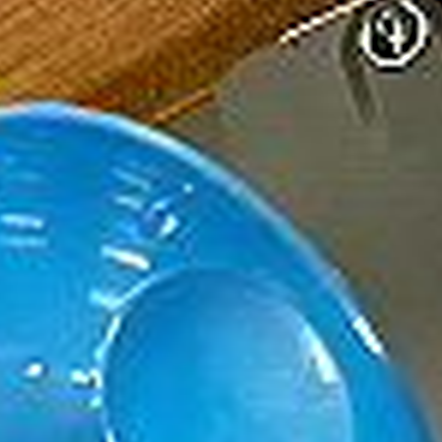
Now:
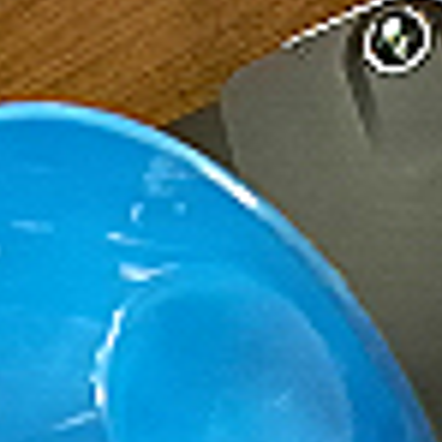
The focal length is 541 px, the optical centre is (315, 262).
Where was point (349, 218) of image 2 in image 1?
[348, 212]
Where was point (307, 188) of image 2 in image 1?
[306, 183]
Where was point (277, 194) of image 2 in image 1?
[275, 192]
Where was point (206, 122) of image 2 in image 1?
[205, 119]
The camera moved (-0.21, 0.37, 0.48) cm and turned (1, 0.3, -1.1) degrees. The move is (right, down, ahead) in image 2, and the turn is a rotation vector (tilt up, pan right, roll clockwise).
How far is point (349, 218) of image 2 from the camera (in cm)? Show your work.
Match in image 1: (348, 212)
Lens distortion: small
Corrected for the turn = (348, 212) rotated by (-1, -0.3, 1.1) degrees = (346, 222)
Disparity in y = 222 - 218 = 4 px, too small to triangulate
Depth by eye ≈ 44.7 cm
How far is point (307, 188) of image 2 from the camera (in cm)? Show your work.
Match in image 1: (306, 183)
Lens distortion: small
Corrected for the turn = (306, 183) rotated by (-1, -0.3, 1.1) degrees = (305, 192)
Disparity in y = 192 - 188 = 4 px, too small to triangulate
Depth by eye ≈ 46.6 cm
